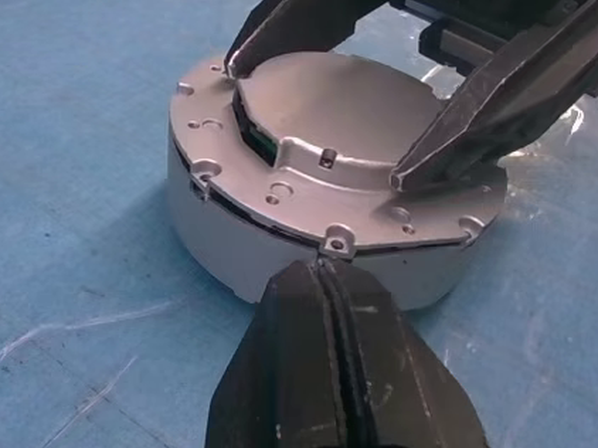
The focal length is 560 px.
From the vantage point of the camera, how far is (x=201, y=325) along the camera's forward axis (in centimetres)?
14.4

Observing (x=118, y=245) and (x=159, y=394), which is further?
(x=118, y=245)

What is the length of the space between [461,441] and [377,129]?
93 millimetres

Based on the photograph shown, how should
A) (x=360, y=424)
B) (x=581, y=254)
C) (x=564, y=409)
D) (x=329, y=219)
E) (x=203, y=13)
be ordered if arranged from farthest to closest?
(x=203, y=13), (x=581, y=254), (x=564, y=409), (x=329, y=219), (x=360, y=424)

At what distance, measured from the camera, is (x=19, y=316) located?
13.5 cm

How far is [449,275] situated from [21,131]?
14.9 cm

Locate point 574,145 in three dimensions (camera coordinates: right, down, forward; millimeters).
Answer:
(121, -34, 251)

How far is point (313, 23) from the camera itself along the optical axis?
16.4cm

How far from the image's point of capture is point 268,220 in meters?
0.122

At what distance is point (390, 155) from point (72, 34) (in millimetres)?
176

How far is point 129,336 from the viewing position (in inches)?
5.42

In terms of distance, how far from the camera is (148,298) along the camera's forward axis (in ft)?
0.484

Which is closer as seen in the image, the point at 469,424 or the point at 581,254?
the point at 469,424

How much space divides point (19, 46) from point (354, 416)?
228 mm

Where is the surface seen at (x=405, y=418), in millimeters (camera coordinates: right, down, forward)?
(12, 22, 62)

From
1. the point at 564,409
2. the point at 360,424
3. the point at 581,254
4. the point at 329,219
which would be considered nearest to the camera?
the point at 360,424

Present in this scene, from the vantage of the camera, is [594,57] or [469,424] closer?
[469,424]

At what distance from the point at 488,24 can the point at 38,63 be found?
171 mm

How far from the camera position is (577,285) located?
0.605 ft

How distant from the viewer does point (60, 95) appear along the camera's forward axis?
8.10 inches

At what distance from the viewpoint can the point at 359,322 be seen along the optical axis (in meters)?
0.075

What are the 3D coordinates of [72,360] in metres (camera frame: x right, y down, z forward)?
(-0.054, 0.033, 0.130)

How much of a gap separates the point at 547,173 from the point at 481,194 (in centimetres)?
10.3
